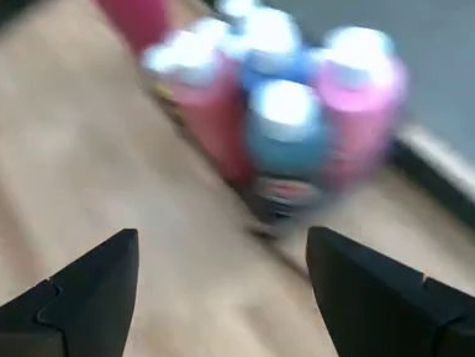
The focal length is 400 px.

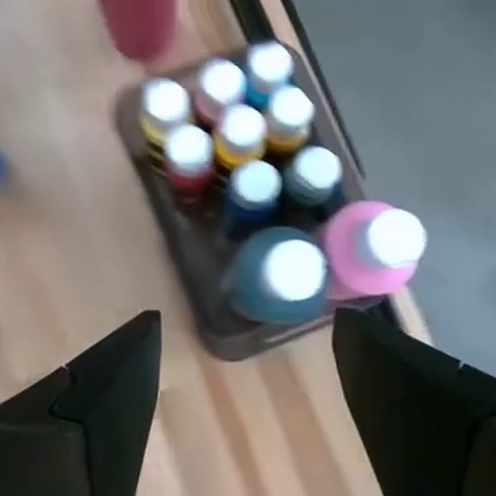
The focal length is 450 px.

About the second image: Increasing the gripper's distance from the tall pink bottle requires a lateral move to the right.
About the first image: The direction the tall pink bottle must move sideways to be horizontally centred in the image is left.
